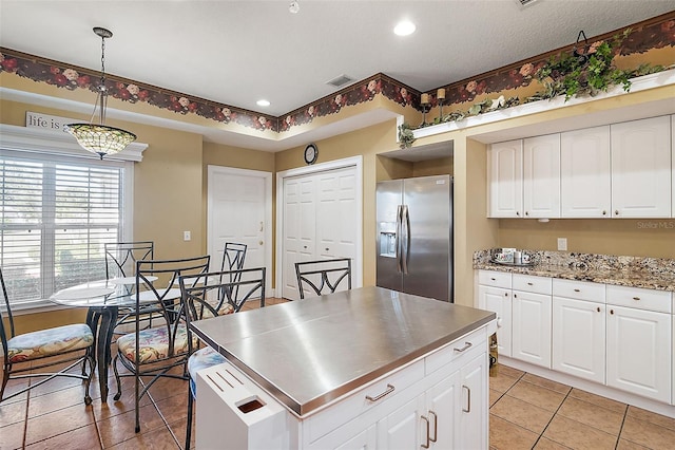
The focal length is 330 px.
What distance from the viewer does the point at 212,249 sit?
15.9 feet

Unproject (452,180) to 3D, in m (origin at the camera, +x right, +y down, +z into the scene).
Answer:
(1.14, -0.44, 3.21)

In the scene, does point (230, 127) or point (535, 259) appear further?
point (230, 127)

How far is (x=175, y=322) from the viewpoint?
84.9 inches

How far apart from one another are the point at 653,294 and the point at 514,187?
135 centimetres

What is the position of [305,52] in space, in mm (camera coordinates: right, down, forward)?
(-288, -1543, 2918)

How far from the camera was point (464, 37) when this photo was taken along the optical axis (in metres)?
2.70

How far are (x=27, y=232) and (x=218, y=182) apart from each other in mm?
2245

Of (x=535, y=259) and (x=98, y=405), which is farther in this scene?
(x=535, y=259)

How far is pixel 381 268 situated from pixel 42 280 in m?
3.55

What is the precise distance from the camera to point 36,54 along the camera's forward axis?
2.99 metres

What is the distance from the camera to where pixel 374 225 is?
3924 mm

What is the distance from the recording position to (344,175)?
439 centimetres

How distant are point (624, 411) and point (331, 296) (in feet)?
7.57

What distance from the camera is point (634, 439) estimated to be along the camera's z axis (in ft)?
6.69

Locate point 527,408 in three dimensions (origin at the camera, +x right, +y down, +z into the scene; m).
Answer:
(1.39, 1.34, 2.38)

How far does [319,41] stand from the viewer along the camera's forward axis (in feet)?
8.98

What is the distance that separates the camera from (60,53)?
2.96 m

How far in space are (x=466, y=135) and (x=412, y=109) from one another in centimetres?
90

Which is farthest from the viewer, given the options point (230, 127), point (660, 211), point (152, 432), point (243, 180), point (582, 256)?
point (243, 180)

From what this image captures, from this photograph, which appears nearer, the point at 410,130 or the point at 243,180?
the point at 410,130

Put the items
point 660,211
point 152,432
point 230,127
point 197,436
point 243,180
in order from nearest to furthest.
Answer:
point 197,436 → point 152,432 → point 660,211 → point 230,127 → point 243,180

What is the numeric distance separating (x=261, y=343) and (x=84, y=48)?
3203mm
